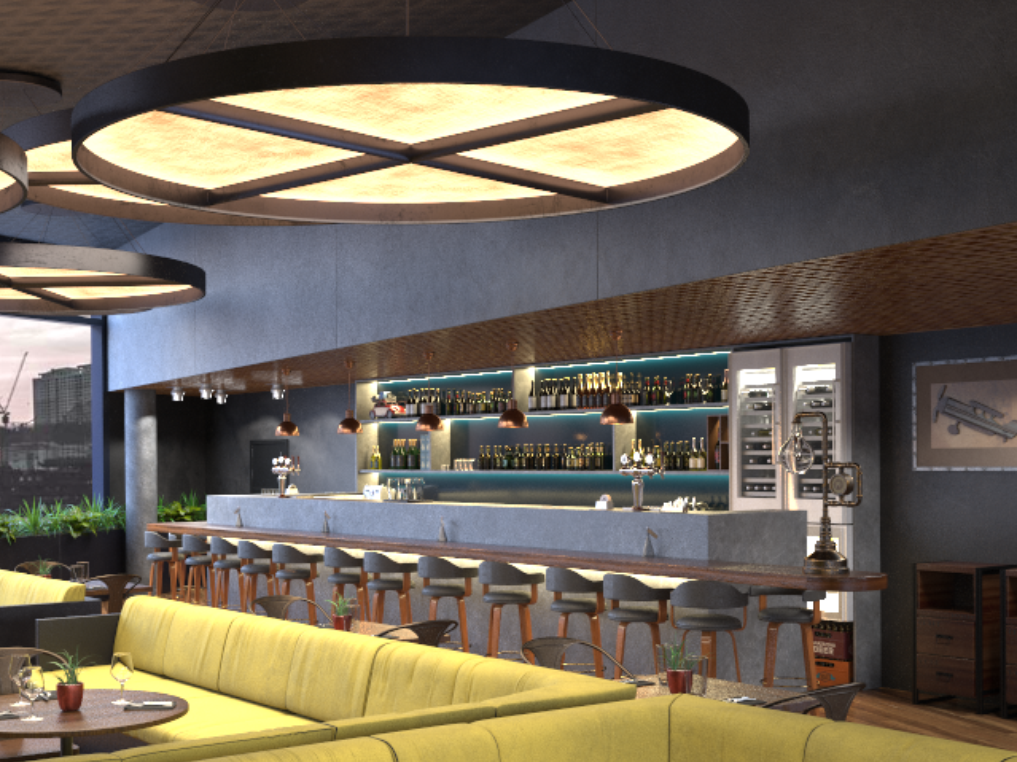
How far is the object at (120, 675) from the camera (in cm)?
600.6
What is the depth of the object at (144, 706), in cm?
588.1
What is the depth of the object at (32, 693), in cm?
562.5
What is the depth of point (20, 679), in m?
5.932
